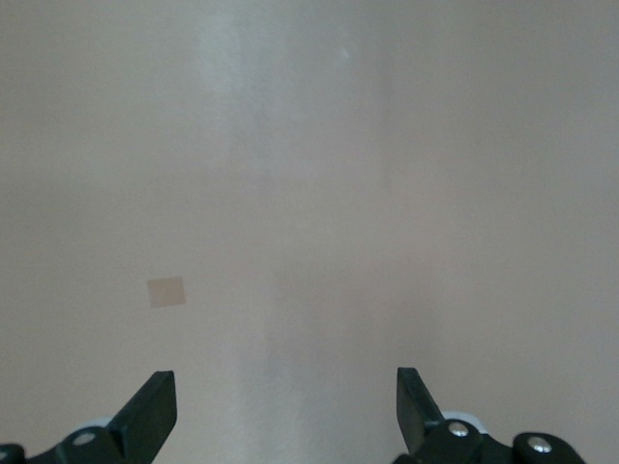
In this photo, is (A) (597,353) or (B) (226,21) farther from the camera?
(A) (597,353)

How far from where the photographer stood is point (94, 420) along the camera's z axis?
1.037 feet

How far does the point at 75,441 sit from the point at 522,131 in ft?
1.16

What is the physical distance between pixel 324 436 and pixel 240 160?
24.7 centimetres

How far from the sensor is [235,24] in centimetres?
29.9

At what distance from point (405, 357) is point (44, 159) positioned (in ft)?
1.12

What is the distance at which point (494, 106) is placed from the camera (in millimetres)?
311

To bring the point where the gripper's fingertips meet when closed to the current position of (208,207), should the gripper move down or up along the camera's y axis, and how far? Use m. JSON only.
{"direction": "up", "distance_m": 0.086}

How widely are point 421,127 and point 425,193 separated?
0.182 ft

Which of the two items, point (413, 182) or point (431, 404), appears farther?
point (413, 182)

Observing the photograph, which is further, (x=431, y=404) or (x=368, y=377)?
(x=368, y=377)

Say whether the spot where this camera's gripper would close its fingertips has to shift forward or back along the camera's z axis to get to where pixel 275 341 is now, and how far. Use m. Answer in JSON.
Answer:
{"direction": "forward", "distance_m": 0.153}

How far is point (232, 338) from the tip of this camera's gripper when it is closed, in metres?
0.16

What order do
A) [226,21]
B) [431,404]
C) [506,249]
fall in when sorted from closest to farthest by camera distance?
[431,404] < [226,21] < [506,249]

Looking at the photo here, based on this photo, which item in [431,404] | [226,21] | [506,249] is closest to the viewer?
[431,404]

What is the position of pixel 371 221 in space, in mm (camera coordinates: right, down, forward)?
(50, -12, 314)

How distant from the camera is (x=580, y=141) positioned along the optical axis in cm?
31.6

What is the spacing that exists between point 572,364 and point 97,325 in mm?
412

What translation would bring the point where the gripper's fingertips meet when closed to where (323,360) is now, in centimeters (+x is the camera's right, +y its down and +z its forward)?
(2.0, 4.4, 15.6)

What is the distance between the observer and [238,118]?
30.4cm

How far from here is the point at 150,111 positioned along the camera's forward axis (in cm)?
30.1

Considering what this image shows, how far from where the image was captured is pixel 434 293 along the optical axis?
0.32 meters

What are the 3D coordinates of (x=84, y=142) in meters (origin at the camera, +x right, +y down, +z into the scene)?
(-0.185, -0.076, 0.301)

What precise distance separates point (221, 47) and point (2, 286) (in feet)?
0.87

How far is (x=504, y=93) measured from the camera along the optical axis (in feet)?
1.02

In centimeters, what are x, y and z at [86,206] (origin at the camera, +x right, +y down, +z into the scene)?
(-18.5, -2.4, 30.4)

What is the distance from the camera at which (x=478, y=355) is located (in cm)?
32.5
